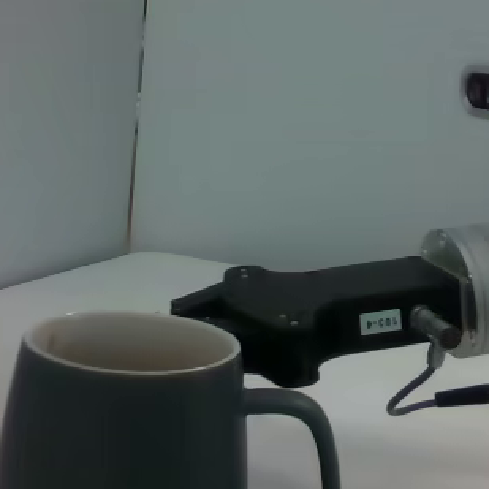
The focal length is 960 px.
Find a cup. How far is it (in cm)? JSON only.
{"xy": [124, 418], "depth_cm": 28.7}
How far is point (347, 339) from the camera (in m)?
0.410
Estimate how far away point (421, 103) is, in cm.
88.6
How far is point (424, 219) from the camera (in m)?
0.893
